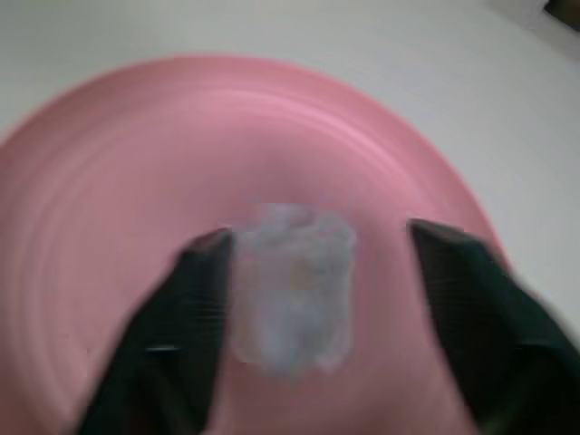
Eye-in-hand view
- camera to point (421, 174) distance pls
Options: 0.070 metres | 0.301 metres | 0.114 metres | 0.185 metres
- 0.185 metres
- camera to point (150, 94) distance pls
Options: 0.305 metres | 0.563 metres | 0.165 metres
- 0.165 metres
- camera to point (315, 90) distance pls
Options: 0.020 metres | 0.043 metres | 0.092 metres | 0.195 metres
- 0.195 metres
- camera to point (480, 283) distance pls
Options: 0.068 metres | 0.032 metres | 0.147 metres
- 0.068 metres
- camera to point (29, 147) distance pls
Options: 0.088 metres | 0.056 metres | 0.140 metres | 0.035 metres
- 0.140 metres
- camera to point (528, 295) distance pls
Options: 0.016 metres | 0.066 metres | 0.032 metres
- 0.066 metres
